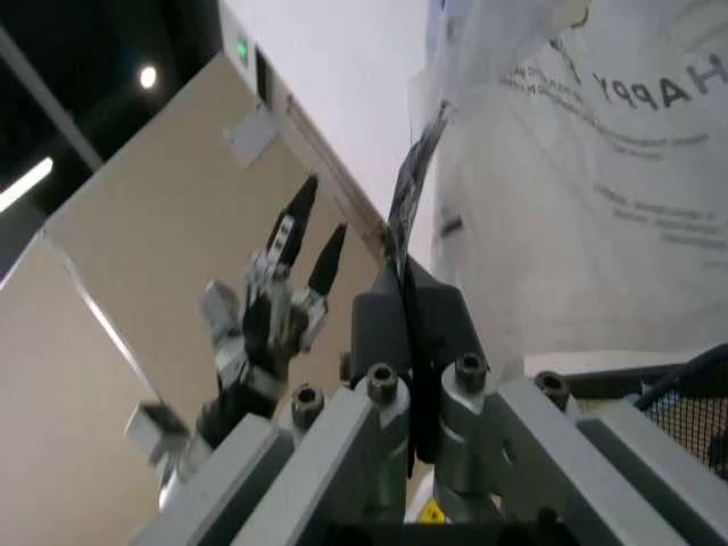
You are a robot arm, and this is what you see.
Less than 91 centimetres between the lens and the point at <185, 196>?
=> No
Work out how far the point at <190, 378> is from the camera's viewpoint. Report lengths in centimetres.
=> 213.2 centimetres
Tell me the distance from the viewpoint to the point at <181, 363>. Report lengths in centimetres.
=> 212.7 centimetres
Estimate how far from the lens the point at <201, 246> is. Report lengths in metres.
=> 2.219 metres
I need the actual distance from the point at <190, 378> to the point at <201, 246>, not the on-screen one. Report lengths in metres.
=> 0.585 metres
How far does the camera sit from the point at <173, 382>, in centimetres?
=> 210.8 centimetres
